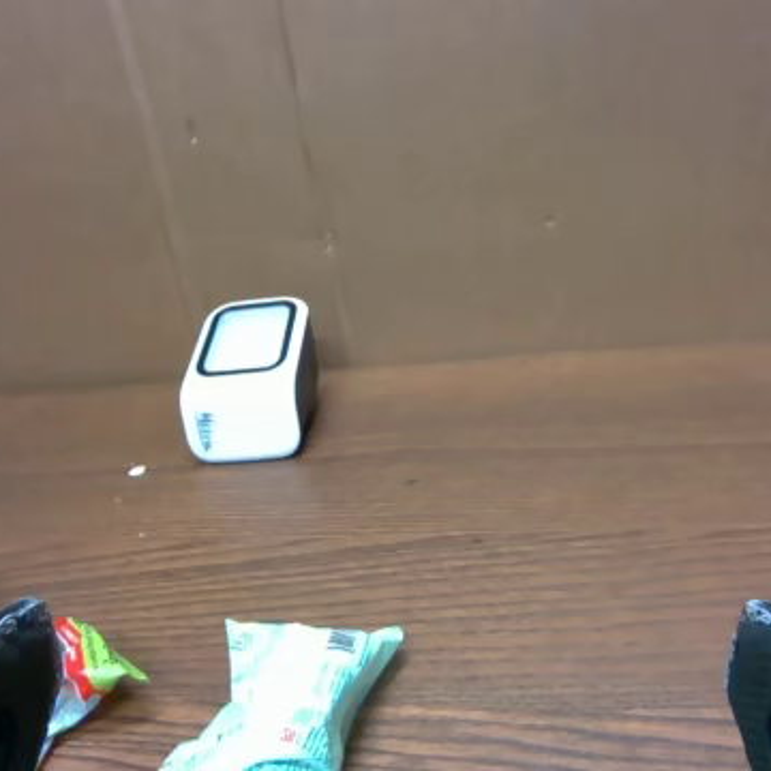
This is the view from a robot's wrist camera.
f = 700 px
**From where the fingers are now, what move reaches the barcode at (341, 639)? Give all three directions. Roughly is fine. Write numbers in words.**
left two centimetres; down sixteen centimetres; forward sixteen centimetres

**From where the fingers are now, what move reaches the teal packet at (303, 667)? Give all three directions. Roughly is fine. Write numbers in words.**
left four centimetres; down sixteen centimetres; forward fourteen centimetres

